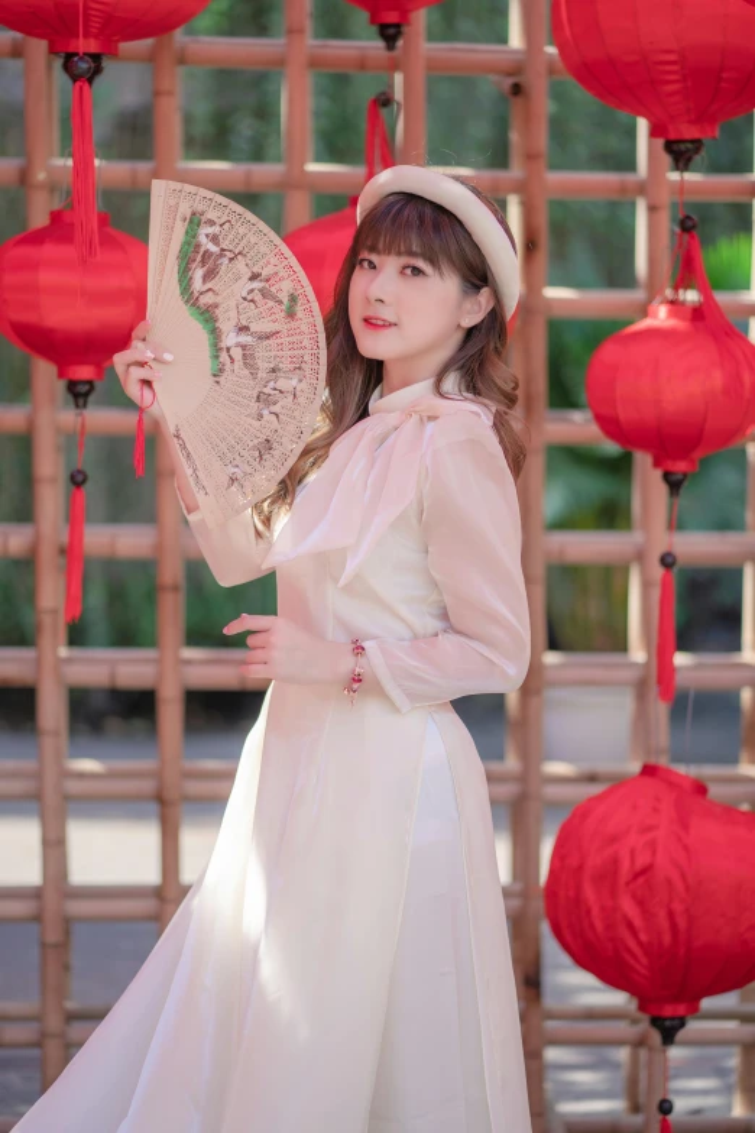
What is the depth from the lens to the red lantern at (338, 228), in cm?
376.6
